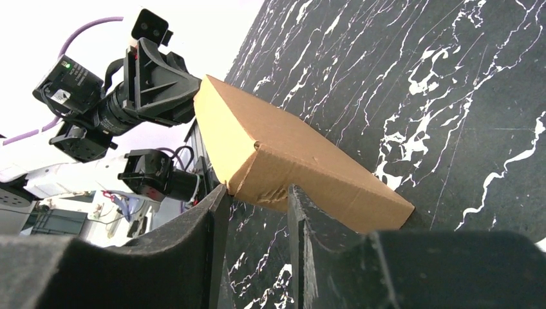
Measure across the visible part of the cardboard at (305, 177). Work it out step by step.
True span ~ 17.1 cm
Edges: (197, 123), (401, 225)
Span in pixels = sqrt((401 - 197)**2 + (225 - 123)**2) = 228 px
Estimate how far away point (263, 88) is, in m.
0.499
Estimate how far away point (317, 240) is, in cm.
7.2
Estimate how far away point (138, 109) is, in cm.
32.0
